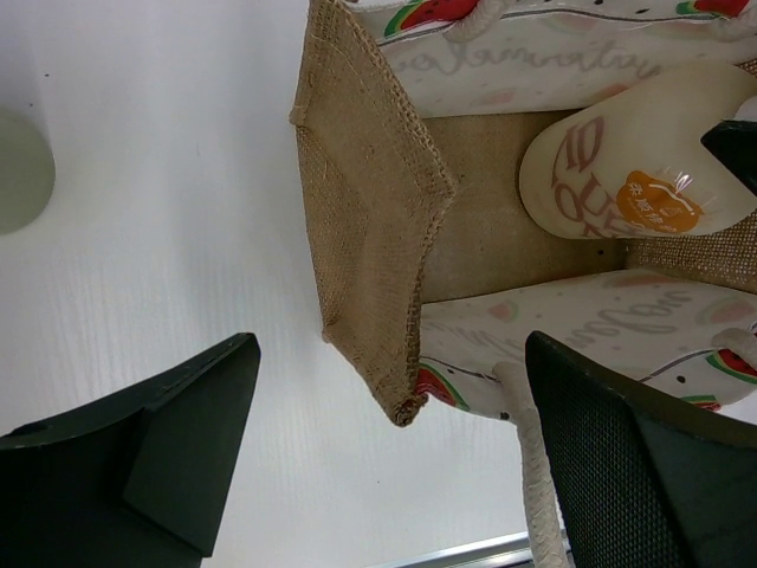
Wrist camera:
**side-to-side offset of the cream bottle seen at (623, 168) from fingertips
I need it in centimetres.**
Relative to the jaws, the side-to-side position of the cream bottle seen at (623, 168) is 10.5 cm right.

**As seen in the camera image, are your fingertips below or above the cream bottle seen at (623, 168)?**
The fingertips appear below the cream bottle seen at (623, 168) in the camera image.

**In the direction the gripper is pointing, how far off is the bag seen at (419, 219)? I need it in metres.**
The approach-axis offset between the TCP and the bag seen at (419, 219) is 0.027 m.

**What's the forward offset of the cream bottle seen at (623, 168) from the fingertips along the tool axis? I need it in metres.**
The along-axis distance from the fingertips to the cream bottle seen at (623, 168) works out to 0.091 m.

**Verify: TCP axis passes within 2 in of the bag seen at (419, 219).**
yes

